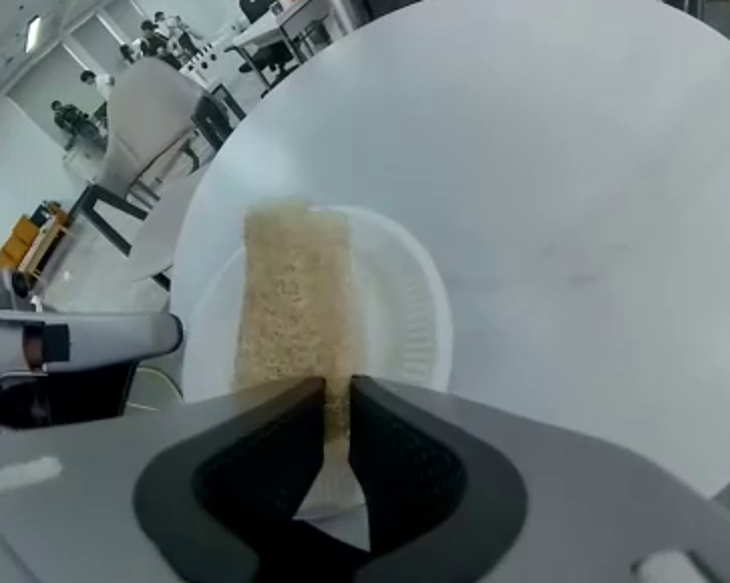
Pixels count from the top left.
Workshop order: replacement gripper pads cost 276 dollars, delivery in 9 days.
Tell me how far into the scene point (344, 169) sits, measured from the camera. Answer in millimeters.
206 millimeters

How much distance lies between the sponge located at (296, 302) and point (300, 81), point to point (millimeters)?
321 millimeters

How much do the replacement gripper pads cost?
The replacement gripper pads cost 276 dollars.

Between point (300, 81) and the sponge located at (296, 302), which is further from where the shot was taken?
point (300, 81)

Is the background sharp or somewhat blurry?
The background is somewhat blurry.

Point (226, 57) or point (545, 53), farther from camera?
point (226, 57)

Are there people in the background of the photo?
Yes, there are.

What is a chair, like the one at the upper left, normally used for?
A chair is normally used for sitting on.

